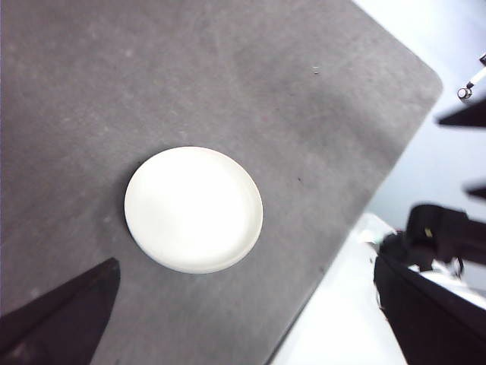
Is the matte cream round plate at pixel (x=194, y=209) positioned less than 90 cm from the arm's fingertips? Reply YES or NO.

YES

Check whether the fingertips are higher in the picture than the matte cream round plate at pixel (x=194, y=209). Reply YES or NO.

NO

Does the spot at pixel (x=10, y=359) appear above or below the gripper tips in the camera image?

below

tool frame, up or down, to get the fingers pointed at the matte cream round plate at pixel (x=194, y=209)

down

